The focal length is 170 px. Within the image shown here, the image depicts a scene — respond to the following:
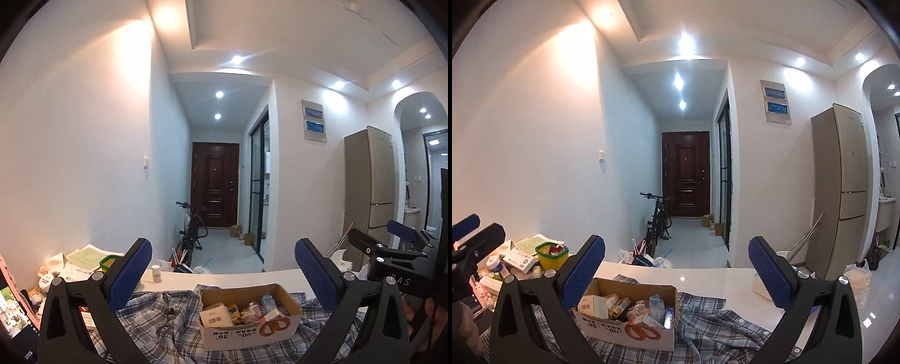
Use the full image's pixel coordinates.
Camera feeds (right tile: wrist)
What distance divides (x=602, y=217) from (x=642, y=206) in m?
1.243

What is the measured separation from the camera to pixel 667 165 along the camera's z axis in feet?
14.219

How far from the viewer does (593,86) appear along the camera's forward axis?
116.7cm

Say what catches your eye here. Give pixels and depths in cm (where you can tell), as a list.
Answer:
- green tub (551, 258): 45.1 cm
- bicycle (659, 224)
- dark red door (686, 174): 430.1 cm
- tall beige fridge (844, 185)

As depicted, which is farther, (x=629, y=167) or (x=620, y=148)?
(x=629, y=167)

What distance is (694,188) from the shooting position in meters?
4.296

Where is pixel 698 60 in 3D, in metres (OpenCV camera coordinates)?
(0.259, -1.434, 1.547)

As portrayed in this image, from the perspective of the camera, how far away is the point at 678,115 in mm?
3736

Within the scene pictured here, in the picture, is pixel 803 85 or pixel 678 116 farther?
pixel 678 116

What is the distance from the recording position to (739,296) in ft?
1.348

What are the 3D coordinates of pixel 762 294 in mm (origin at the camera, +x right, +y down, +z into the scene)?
(260, 320, 389)

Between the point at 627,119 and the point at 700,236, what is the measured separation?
226.6 cm

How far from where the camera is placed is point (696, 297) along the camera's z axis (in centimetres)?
42.7

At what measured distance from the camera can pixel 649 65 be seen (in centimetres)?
164.4

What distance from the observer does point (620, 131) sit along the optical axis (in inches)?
71.14

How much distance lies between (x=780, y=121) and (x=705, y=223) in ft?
8.567

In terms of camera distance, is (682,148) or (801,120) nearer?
(801,120)

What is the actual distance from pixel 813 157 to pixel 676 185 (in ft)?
10.789
